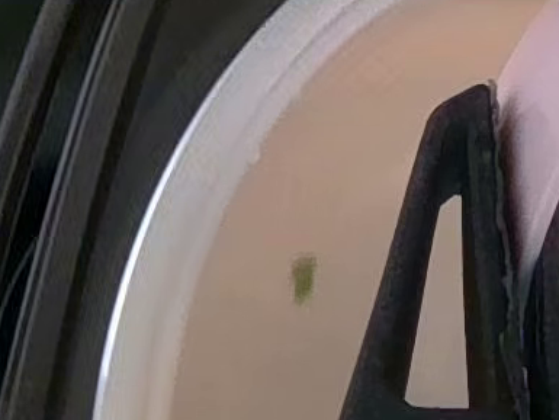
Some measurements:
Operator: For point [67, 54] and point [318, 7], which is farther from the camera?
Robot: point [67, 54]
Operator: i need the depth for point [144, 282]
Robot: 176 millimetres
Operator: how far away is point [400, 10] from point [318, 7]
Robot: 20 millimetres
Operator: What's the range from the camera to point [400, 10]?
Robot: 199 millimetres
